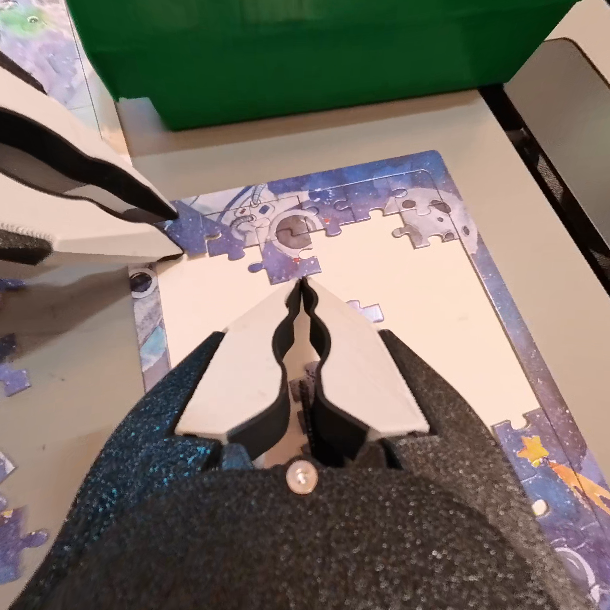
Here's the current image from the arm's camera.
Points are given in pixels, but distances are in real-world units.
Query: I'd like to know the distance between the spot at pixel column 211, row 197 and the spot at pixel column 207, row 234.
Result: Approximately 2.7 centimeters.
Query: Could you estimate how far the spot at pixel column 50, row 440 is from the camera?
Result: Approximately 12.8 centimeters.
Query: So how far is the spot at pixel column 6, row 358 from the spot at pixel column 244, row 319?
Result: Approximately 13.8 centimeters.
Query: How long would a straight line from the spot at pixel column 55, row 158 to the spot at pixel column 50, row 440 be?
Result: Approximately 12.9 centimeters.
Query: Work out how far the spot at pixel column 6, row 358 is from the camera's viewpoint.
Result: Approximately 13.7 centimeters.
